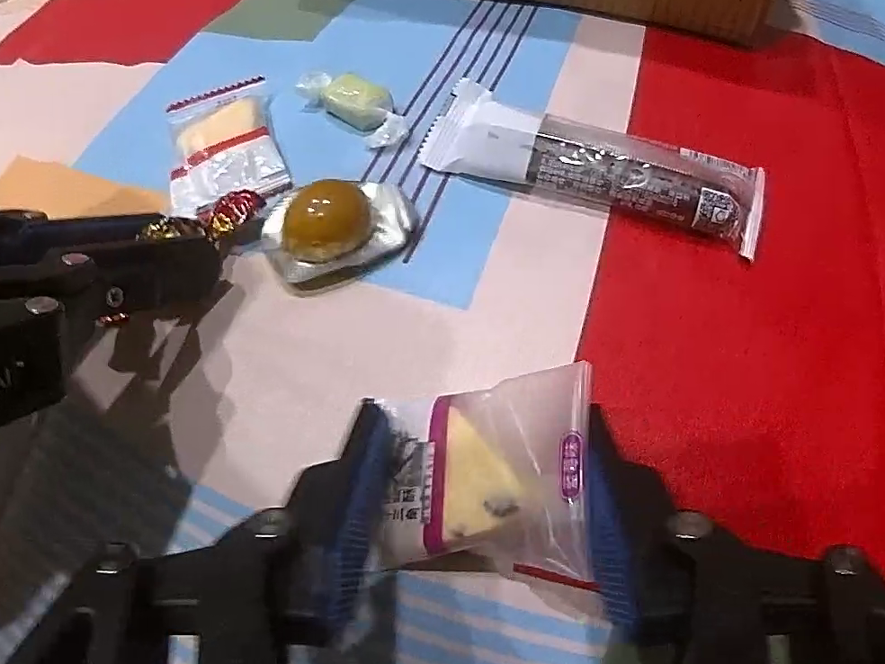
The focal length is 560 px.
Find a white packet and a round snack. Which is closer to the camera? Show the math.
White packet: pixel (487, 476), depth ≈ 11.0 cm
Round snack: pixel (327, 216), depth ≈ 15.0 cm
Comparison: 11.0 < 15.0
Answer: white packet
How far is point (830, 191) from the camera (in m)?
0.172
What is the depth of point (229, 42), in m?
0.235
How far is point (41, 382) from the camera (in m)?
0.073
